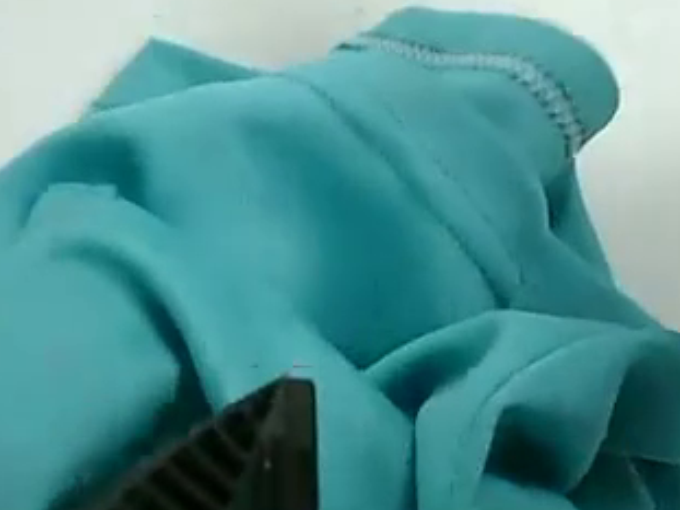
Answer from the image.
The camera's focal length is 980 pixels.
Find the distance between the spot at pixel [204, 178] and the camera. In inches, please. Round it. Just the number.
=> 8
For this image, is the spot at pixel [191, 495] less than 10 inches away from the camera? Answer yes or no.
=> yes
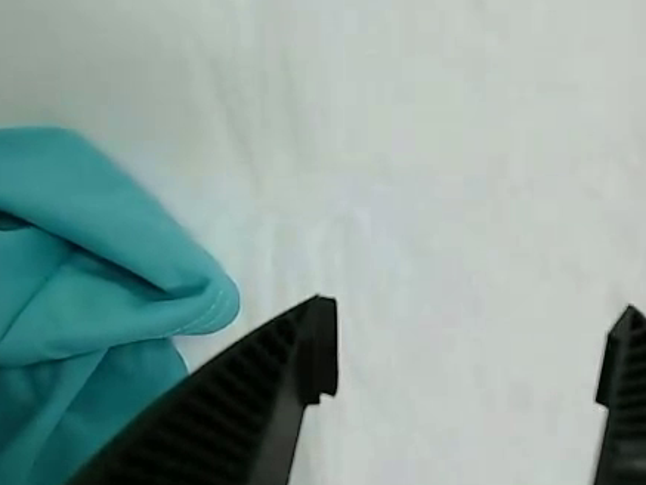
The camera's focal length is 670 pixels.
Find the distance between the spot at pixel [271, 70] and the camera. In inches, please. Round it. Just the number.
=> 9
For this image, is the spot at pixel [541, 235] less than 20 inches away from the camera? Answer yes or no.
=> yes
